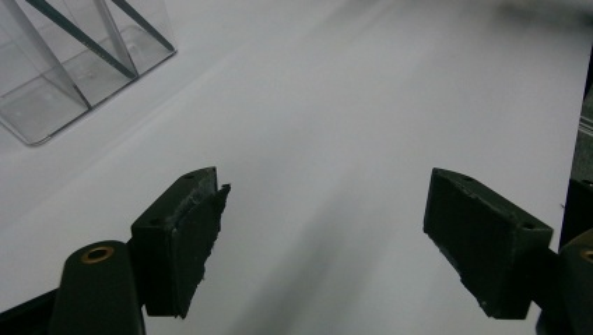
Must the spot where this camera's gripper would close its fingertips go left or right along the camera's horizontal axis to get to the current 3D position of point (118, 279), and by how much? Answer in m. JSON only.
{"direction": "left", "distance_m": 0.044}

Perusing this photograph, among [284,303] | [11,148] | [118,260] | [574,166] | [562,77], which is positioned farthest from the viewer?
[562,77]

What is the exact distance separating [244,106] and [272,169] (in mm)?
59

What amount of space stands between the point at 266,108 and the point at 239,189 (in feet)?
0.232

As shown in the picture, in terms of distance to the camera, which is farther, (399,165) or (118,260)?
(399,165)

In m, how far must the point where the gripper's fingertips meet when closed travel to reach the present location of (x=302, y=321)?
0.084

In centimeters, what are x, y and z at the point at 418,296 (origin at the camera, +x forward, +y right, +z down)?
(16.8, 6.8, 7.2)

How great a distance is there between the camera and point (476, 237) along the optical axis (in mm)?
79

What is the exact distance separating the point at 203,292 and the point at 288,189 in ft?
0.253

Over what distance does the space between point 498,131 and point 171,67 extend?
0.265 meters

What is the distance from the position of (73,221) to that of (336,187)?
0.158 metres

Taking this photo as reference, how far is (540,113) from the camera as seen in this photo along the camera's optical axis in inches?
9.89

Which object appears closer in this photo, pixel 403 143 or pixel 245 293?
pixel 245 293

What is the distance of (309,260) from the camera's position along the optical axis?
0.569ft

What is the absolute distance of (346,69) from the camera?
0.852 feet

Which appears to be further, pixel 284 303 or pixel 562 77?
pixel 562 77

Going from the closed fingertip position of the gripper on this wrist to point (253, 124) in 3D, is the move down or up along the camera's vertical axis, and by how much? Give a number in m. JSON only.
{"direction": "up", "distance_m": 0.039}

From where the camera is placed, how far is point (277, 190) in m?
0.195

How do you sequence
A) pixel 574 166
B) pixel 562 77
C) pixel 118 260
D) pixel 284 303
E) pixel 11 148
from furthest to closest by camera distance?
1. pixel 562 77
2. pixel 574 166
3. pixel 11 148
4. pixel 284 303
5. pixel 118 260

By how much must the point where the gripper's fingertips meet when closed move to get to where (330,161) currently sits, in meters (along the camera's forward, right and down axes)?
(0.096, 0.014, -0.012)

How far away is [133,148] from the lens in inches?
7.96

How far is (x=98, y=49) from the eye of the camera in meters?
0.196

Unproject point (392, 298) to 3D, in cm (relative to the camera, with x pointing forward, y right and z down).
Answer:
(16.6, 5.3, 7.2)

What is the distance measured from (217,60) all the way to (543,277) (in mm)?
248

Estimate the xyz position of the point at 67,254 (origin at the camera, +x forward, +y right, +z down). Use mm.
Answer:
(164, -125, 47)

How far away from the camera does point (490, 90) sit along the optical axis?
0.856 feet

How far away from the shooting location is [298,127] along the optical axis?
0.729ft
